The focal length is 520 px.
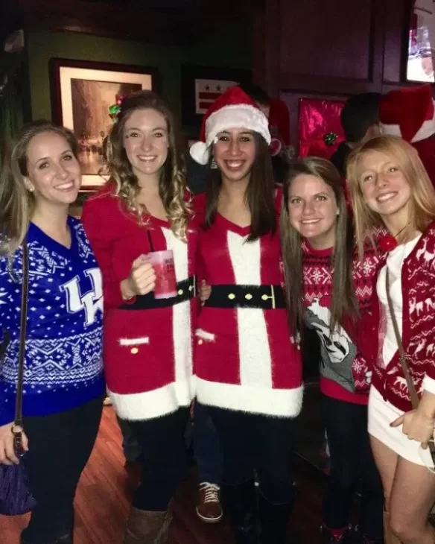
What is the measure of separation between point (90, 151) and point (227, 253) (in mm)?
2954

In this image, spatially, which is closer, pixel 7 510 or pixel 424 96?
pixel 7 510

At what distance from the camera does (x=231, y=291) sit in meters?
1.71

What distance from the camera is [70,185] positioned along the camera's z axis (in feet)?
5.04

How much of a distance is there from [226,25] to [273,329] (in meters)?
3.56

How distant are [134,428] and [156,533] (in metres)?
0.38

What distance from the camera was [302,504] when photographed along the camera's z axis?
2375 millimetres

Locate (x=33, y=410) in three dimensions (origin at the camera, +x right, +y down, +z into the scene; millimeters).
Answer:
(-509, 384, 1438)

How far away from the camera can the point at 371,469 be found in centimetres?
178

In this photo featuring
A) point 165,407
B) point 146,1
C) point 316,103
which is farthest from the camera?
point 146,1

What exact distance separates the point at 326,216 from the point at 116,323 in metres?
0.75

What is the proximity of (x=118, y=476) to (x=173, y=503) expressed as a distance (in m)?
0.39

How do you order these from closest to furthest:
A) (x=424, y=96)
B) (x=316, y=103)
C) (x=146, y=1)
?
(x=424, y=96) < (x=316, y=103) < (x=146, y=1)

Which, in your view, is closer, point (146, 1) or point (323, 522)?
point (323, 522)

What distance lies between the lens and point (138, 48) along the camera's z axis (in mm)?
4430

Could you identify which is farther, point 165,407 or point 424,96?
point 424,96

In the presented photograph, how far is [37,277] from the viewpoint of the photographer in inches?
56.0

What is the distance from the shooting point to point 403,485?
4.70 ft

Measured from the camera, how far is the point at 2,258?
1.39 meters

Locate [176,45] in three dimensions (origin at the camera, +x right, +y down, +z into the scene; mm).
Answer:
(-360, -1977, 4535)

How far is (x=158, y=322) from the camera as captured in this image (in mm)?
1634

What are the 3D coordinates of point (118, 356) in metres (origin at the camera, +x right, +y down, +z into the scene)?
(-0.31, 0.26, 1.62)

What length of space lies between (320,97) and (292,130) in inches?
11.4
